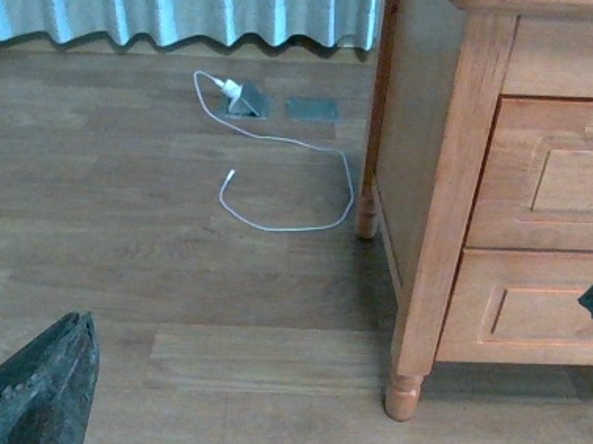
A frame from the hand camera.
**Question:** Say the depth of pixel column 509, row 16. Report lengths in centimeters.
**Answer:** 44.4

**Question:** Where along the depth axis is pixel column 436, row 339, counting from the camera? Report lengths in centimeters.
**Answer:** 64.6

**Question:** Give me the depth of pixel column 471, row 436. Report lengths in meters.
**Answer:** 0.719

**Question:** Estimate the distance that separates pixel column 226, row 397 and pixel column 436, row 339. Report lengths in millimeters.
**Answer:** 268

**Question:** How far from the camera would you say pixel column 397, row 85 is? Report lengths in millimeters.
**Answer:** 760

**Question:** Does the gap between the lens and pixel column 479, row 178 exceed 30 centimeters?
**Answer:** Yes.

